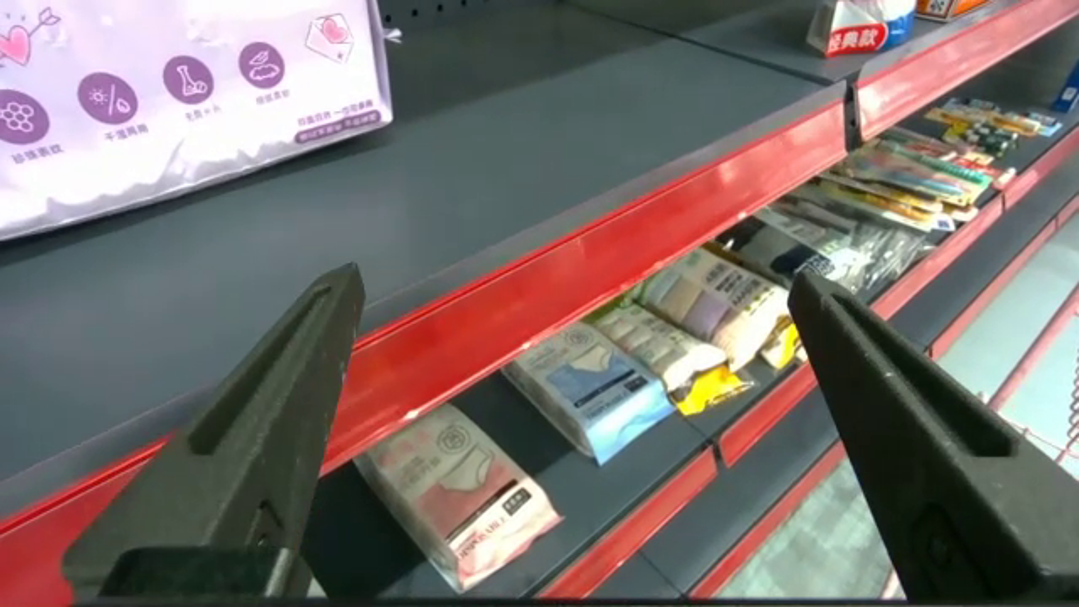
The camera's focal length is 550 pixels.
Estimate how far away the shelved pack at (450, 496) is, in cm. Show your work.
Real size: about 12.8 cm
Edges: (407, 532), (504, 453)
Apparent size = sqrt((504 - 407)^2 + (532 - 453)^2) = 125 px
Distance from the camera = focal length * real size / apparent size = 550 * 12.8 / 125 = 56.3 cm
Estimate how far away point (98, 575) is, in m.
0.06
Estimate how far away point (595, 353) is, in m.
0.71
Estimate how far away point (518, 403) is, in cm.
69.5
